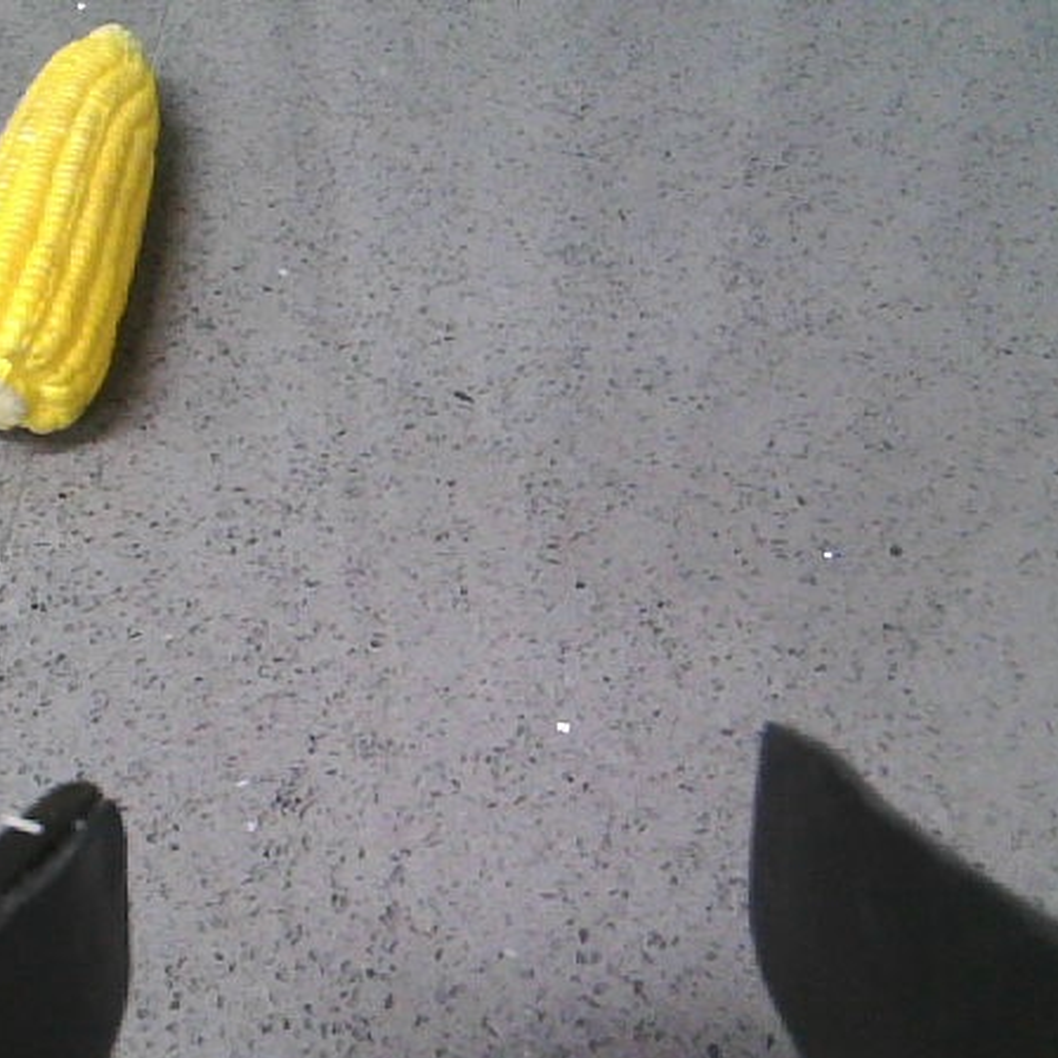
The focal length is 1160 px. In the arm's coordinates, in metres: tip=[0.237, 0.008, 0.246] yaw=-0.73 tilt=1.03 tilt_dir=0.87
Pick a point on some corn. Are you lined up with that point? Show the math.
Corn: pixel (22, 301)
Going straight down, the gripper lands: below the image
Gap right in the image ≈ -0.113 m
Gap up in the image ≈ 0.192 m
Image right, in the arm's axes = (cos(yaw), sin(yaw)) = (cos(-0.73), sin(-0.73)) = (0.745, -0.667)
Image up, in the arm's axes = (-sin(yaw), cos(yaw)) = (0.667, 0.745)
Move = gap right × image right + gap up × image up = -0.113 × (0.745, -0.667) + 0.192 × (0.667, 0.745) = (0.044, 0.218) m
Goal = tip + move = (0.237, 0.008) + (0.044, 0.218) = (0.281, 0.226) m
Distance to move = √(0.044² + 0.218²) = 0.222 m
Lined up (within 0.02 m)? 0.222 ≥ 0.02, so no
